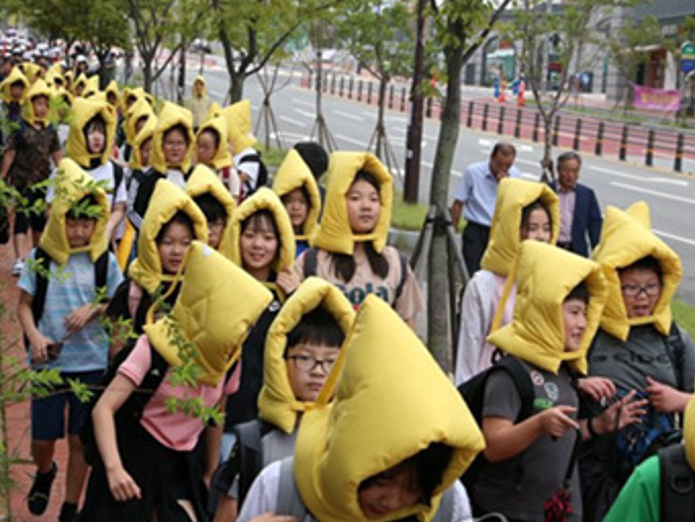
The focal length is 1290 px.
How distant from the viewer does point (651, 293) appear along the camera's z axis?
4.86 m

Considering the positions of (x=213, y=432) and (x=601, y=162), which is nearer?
(x=213, y=432)

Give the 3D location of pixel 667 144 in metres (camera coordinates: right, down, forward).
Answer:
(8.81, -3.22, 35.98)

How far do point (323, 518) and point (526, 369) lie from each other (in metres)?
1.54

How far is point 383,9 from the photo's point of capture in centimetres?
2037

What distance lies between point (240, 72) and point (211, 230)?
8.69 metres

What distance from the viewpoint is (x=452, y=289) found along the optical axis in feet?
27.1

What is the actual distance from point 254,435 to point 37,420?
2.43 meters

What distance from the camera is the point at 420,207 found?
1828 centimetres

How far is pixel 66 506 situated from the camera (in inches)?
224

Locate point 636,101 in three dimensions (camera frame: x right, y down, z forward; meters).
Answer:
(11.52, -6.37, 51.91)

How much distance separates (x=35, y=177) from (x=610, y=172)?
57.1 ft

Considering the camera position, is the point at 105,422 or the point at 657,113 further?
the point at 657,113

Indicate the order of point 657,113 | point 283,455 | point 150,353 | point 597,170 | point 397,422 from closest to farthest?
point 397,422 < point 283,455 < point 150,353 < point 597,170 < point 657,113

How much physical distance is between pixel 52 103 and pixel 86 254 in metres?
1.47

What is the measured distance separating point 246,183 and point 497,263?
12.8 feet

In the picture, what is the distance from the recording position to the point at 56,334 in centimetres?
573

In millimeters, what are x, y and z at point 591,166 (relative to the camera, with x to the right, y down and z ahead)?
(5107, -1975, 27240)

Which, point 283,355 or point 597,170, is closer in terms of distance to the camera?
point 283,355

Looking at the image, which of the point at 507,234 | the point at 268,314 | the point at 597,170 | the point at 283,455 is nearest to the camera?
the point at 283,455

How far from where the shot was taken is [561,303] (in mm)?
4308

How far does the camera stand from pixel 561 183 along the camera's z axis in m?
8.98

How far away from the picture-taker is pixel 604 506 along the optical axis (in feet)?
14.4
